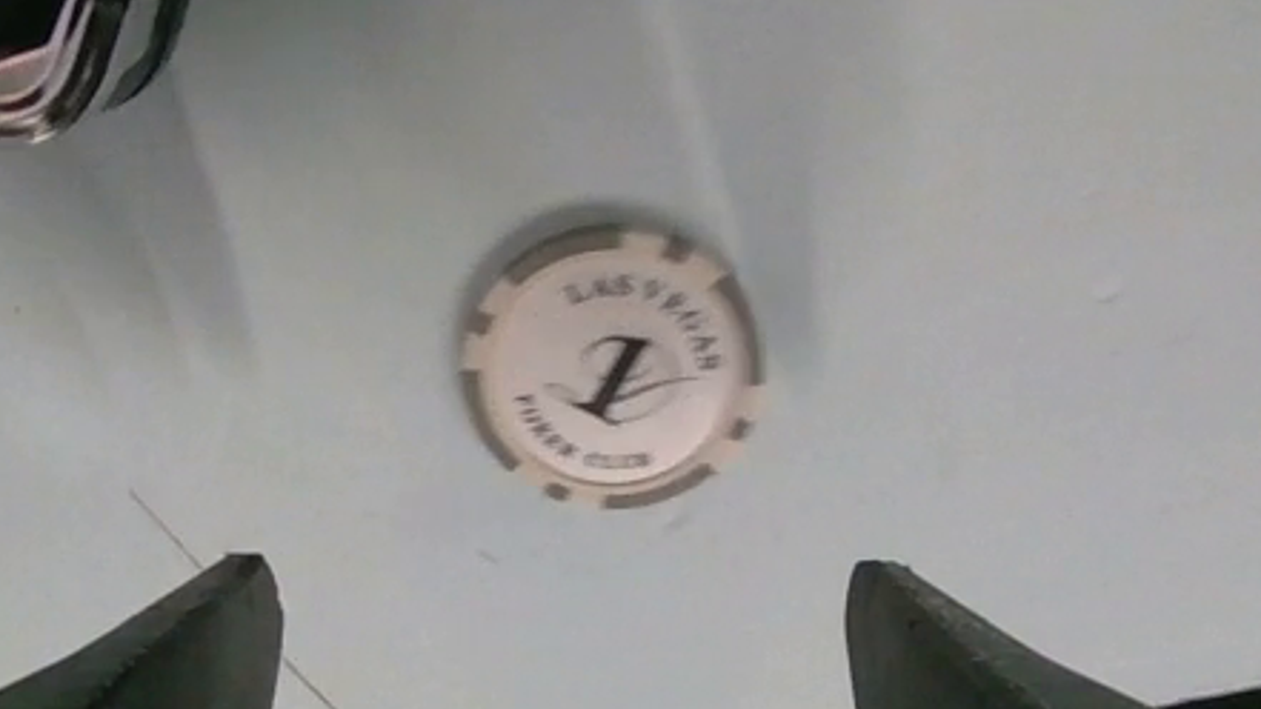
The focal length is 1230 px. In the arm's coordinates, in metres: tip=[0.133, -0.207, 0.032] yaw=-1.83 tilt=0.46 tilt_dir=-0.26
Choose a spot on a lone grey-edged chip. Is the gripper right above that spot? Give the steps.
Lone grey-edged chip: pixel (616, 361)
Going straight down, the gripper lands at: (550, 490)
Offset right in the image ≈ 0.008 m
Offset up in the image ≈ 0.020 m
Image right, in the arm's axes = (cos(yaw), sin(yaw)) = (cos(-1.83), sin(-1.83)) = (-0.256, -0.967)
Image up, in the arm's axes = (-sin(yaw), cos(yaw)) = (0.967, -0.256)
Move = offset right · image right + offset up · image up = 0.008 · (-0.256, -0.967) + 0.020 · (0.967, -0.256) = (0.017, -0.013) m
Target = tip + move = (0.133, -0.207) + (0.017, -0.013) = (0.150, -0.220) m
Length of the move = √(0.017² + (-0.013)²) = 0.021 m
Lined up (within 0.02 m)? 0.021 ≥ 0.02, so no
